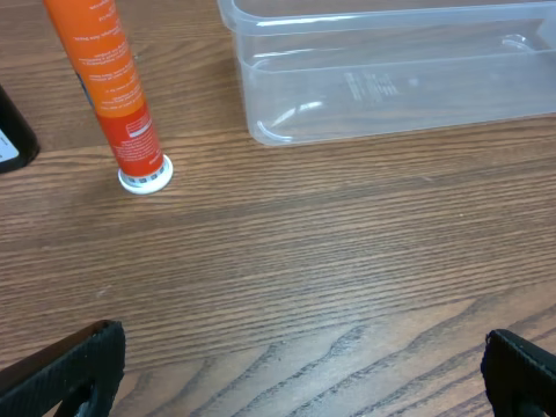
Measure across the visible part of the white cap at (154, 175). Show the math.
True span ≈ 3.2 cm
Edges: (123, 185), (173, 169)
Apparent span = √((173 - 123)² + (185 - 169)²) = 52 px
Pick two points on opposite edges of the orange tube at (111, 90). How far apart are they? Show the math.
True span ≈ 2.6 cm
Edges: (89, 100), (138, 79)
Apparent span = √((138 - 89)² + (100 - 79)²) = 53 px
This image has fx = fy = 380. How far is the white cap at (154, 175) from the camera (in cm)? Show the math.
Depth = focal length · true span / apparent span = 380 · 3.2 / 52 = 23.4 cm
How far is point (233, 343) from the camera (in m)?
0.19
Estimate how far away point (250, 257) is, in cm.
22.0
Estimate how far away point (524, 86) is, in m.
0.27
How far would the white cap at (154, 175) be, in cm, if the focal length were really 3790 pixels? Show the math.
Depth = focal length · true span / apparent span = 3790 · 3.2 / 52 = 233.2 cm
